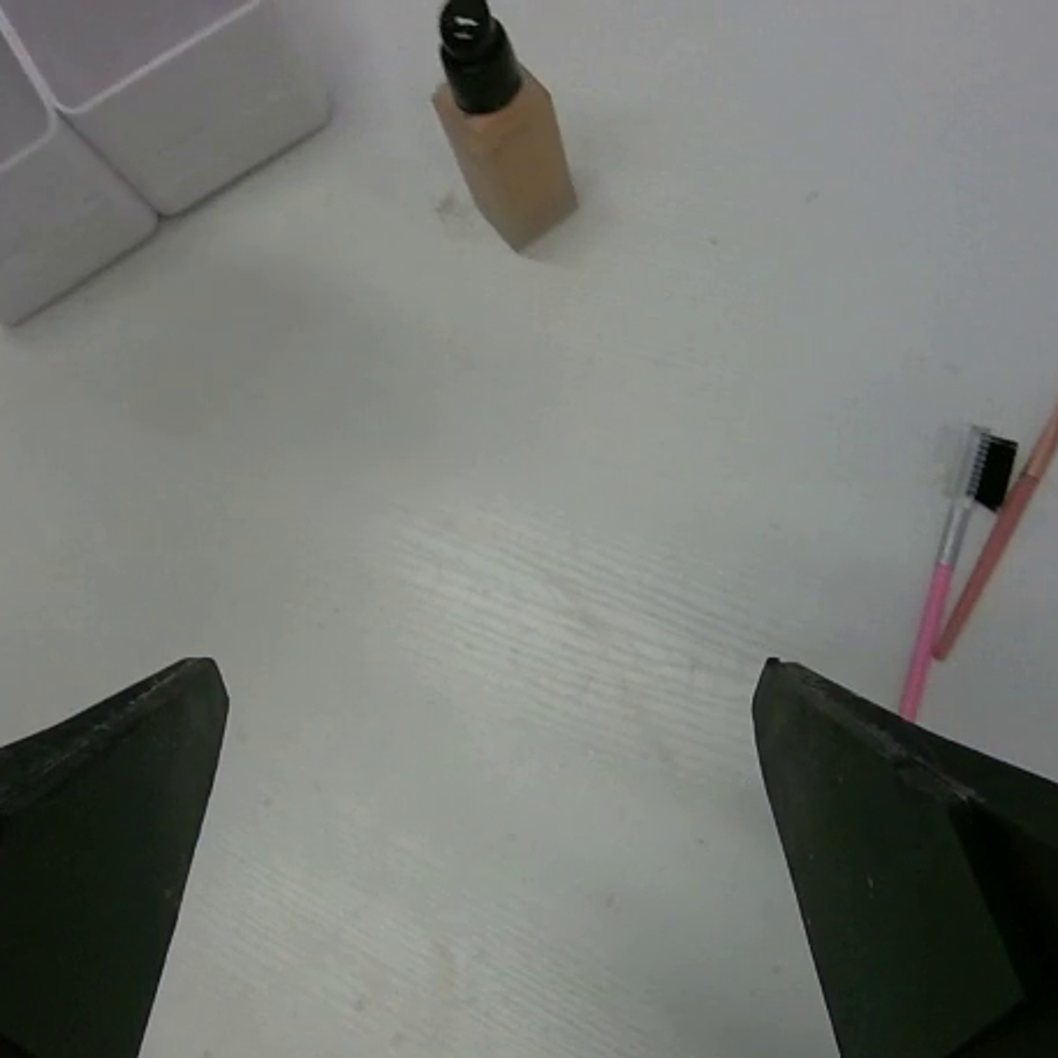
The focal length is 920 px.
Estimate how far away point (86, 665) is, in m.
0.365
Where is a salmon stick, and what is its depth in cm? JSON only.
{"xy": [987, 563], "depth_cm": 29.3}
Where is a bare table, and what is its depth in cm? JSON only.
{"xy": [512, 626], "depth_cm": 32.7}
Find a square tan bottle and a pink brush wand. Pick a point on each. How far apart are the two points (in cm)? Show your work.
Square tan bottle: at (510, 144), depth ≈ 30.9 cm
Pink brush wand: at (943, 591), depth ≈ 29.3 cm
Difference in the image plane ≈ 20.6 cm
Depth difference = 30.9 - 29.3 = 1.6 cm
Straight-line distance = √(difference in the image plane² + depth difference²) = √(20.6² + 1.6²) = 20.7 cm
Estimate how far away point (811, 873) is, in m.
0.121
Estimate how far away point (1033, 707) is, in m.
0.281
